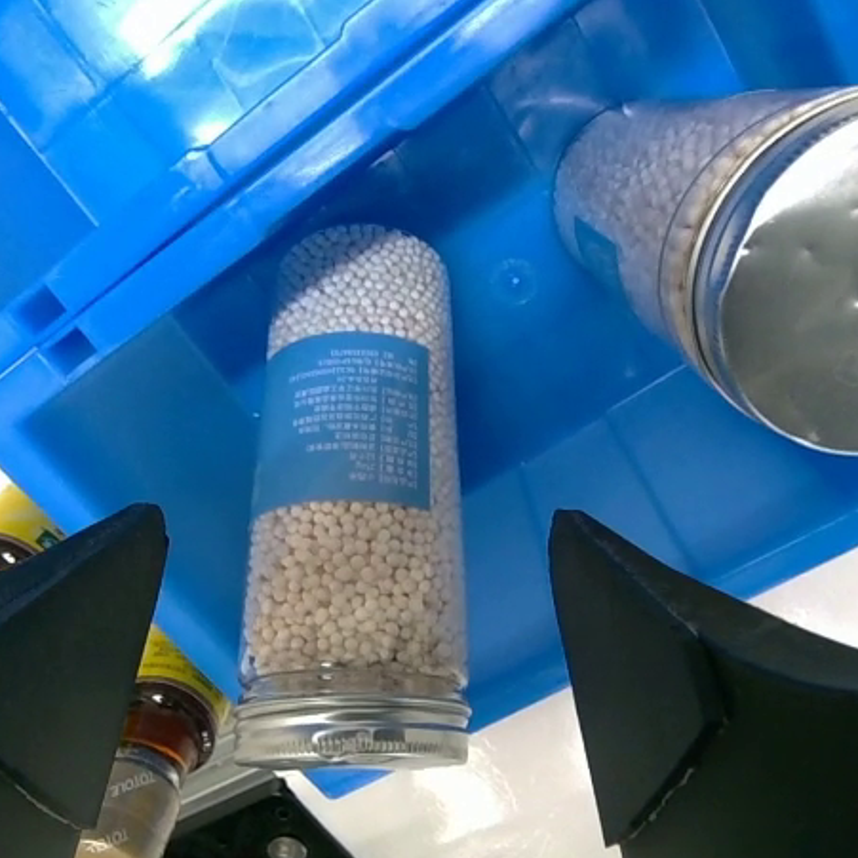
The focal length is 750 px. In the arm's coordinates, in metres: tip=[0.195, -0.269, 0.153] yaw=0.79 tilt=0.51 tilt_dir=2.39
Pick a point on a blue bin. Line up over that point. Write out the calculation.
Blue bin: pixel (417, 153)
Going straight down, the gripper lands at: (362, 444)
Error right in the image ≈ 0.015 m
Error up in the image ≈ 0.069 m
Image right, in the arm's axes = (cos(yaw), sin(yaw)) = (cos(0.79), sin(0.79)) = (0.704, 0.710)
Image up, in the arm's axes = (-sin(yaw), cos(yaw)) = (-0.710, 0.704)
Move = error right × image right + error up × image up = 0.015 × (0.704, 0.710) + 0.069 × (-0.710, 0.704) = (-0.038, 0.059) m
New position = tip + move = (0.195, -0.269) + (-0.038, 0.059) = (0.157, -0.210) m
Length of the move = √((-0.038)² + 0.059²) = 0.070 m
Lined up to begin with (within 0.02 m)? 0.070 ≥ 0.02, so no
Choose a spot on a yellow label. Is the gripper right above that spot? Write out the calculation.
Yellow label: pixel (162, 663)
Going straight down, the gripper lands at: (362, 444)
Error right in the image ≈ -0.063 m
Error up in the image ≈ -0.078 m
Image right, in the arm's axes = (cos(yaw), sin(yaw)) = (cos(0.79), sin(0.79)) = (0.704, 0.710)
Image up, in the arm's axes = (-sin(yaw), cos(yaw)) = (-0.710, 0.704)
Move = error right × image right + error up × image up = -0.063 × (0.704, 0.710) + (-0.078) × (-0.710, 0.704) = (0.011, -0.100) m
New position = tip + move = (0.195, -0.269) + (0.011, -0.100) = (0.206, -0.369) m
Length of the move = √(0.011² + (-0.100)²) = 0.101 m
Lined up (within 0.02 m)? 0.101 ≥ 0.02, so no
